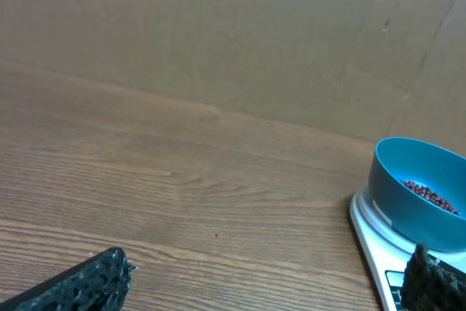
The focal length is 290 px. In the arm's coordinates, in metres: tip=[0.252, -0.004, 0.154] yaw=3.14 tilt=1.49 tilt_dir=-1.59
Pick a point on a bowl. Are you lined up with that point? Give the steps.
Bowl: at (445, 196)
Spot straight below the gripper: below the picture
Offset right in the picture ≈ 0.280 m
Offset up in the picture ≈ 0.259 m
Picture right, in the arm's axes = (cos(yaw), sin(yaw)) = (cos(3.14), sin(3.14)) = (-1.000, 0.002)
Picture up, in the arm's axes = (-sin(yaw), cos(yaw)) = (-0.002, -1.000)
Move = offset right × picture right + offset up × picture up = 0.280 × (-1.000, 0.002) + 0.259 × (-0.002, -1.000) = (-0.281, -0.258) m
New position = tip + move = (0.252, -0.004) + (-0.281, -0.258) = (-0.029, -0.262) m
Length of the move = √((-0.281)² + (-0.258)²) = 0.381 m
Lined up (within 0.02 m)? 0.381 ≥ 0.02, so no
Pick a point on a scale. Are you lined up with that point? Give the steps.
Scale: at (378, 242)
Spot straight below the gripper: below the picture
Offset right in the picture ≈ 0.162 m
Offset up in the picture ≈ 0.173 m
Picture right, in the arm's axes = (cos(yaw), sin(yaw)) = (cos(3.14), sin(3.14)) = (-1.000, 0.002)
Picture up, in the arm's axes = (-sin(yaw), cos(yaw)) = (-0.002, -1.000)
Move = offset right × picture right + offset up × picture up = 0.162 × (-1.000, 0.002) + 0.173 × (-0.002, -1.000) = (-0.162, -0.173) m
New position = tip + move = (0.252, -0.004) + (-0.162, -0.173) = (0.090, -0.177) m
Length of the move = √((-0.162)² + (-0.173)²) = 0.237 m
Lined up (within 0.02 m)? 0.237 ≥ 0.02, so no
